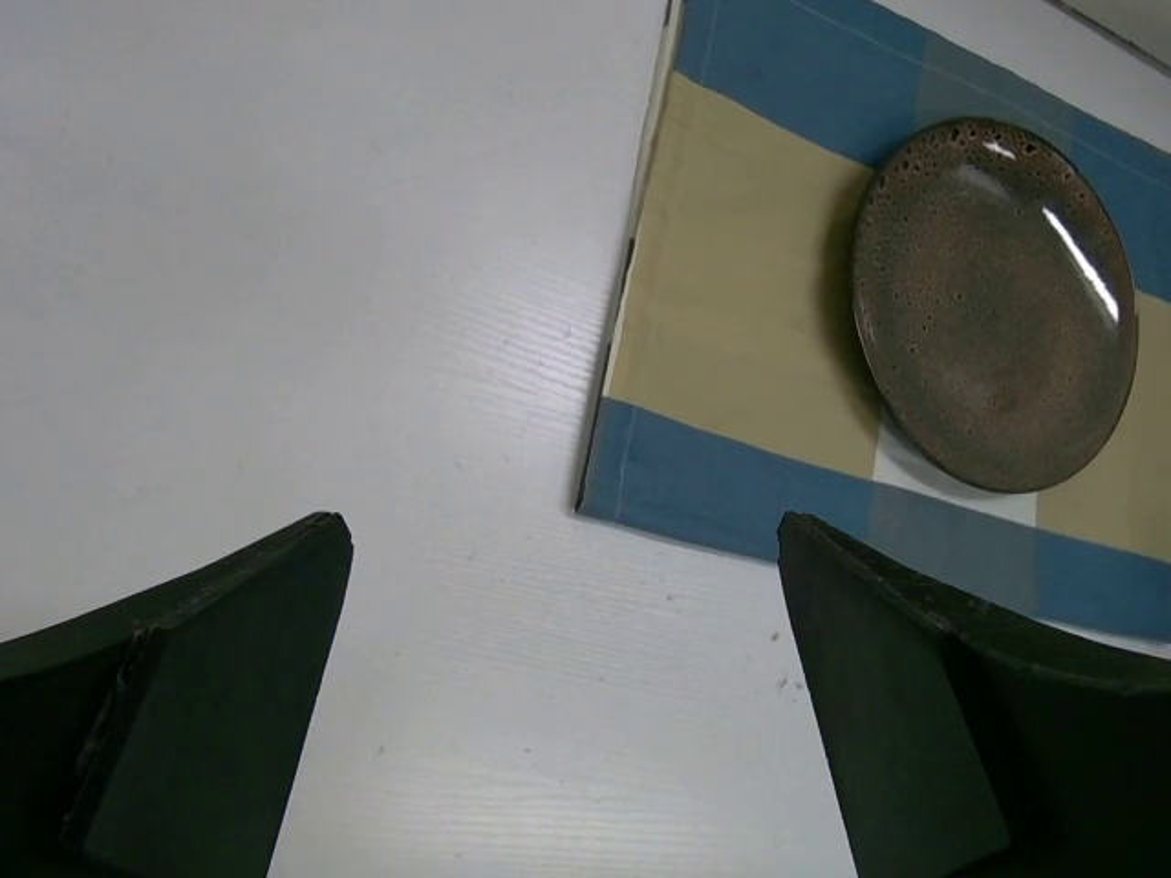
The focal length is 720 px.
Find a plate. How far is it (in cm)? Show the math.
Pixel: (998, 321)
Edges: (936, 127), (1055, 484)
Size in pixels = √((1055 − 936)² + (484 − 127)²) = 376 px
Actual size ≈ 24.0 cm
Depth = focal length × actual size / size in pixels = 720 × 24.0 / 376 = 46.0 cm
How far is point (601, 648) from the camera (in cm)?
37.2
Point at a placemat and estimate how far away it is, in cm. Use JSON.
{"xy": [741, 416], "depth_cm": 40.2}
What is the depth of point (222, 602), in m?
0.099
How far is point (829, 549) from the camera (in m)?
0.120
